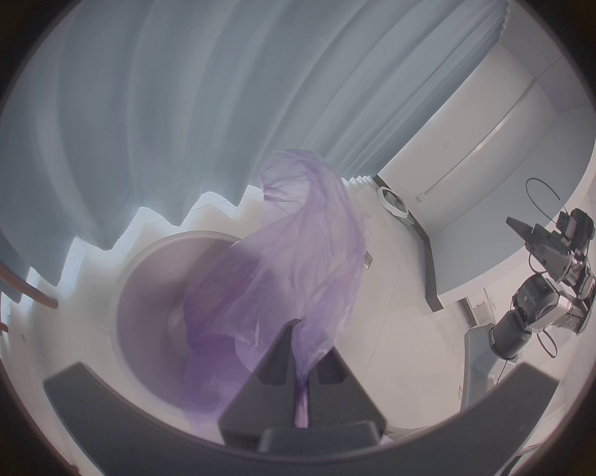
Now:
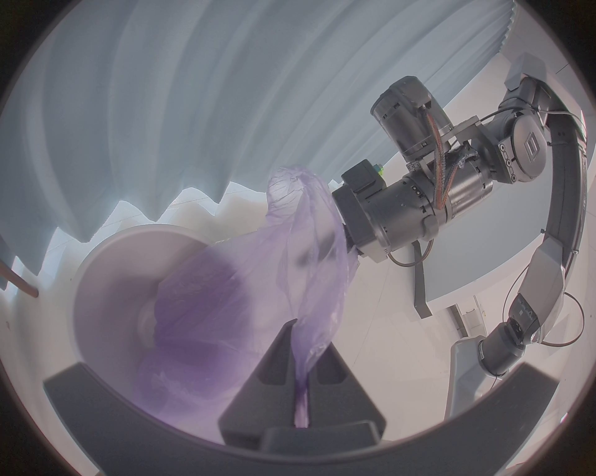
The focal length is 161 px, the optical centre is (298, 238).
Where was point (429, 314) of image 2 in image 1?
[441, 308]
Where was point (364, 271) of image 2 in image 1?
[377, 266]
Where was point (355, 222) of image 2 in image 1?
moved
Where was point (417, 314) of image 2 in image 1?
[428, 308]
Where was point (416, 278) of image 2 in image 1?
[427, 273]
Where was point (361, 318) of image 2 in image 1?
[376, 312]
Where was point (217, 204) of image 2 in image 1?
[236, 207]
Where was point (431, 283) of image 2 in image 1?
[442, 277]
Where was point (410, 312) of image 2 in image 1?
[422, 306]
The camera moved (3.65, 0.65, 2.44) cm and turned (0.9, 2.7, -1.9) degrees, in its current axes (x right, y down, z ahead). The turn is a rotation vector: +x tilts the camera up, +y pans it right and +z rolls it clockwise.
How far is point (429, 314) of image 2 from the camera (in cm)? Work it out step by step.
In image 1: (441, 308)
Lens distortion: too large to triangulate
Depth by eye ≈ 90.8 cm
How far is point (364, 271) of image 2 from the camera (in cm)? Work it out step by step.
In image 1: (377, 266)
Lens distortion: small
With the camera's turn undone = (377, 266) rotated by (-0.9, -2.7, 1.9) degrees = (367, 270)
Shift in x = 367 - 364 = 3 px, too small to triangulate
Depth by eye ≈ 84.4 cm
